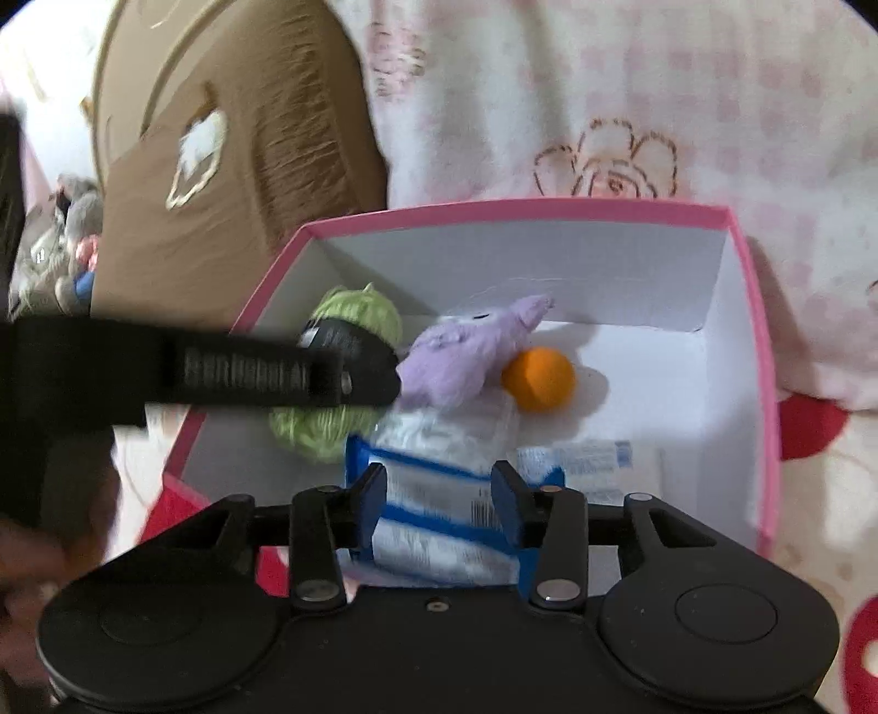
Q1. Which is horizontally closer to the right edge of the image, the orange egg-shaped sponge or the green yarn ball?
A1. the orange egg-shaped sponge

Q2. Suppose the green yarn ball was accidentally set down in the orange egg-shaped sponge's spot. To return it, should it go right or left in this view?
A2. left

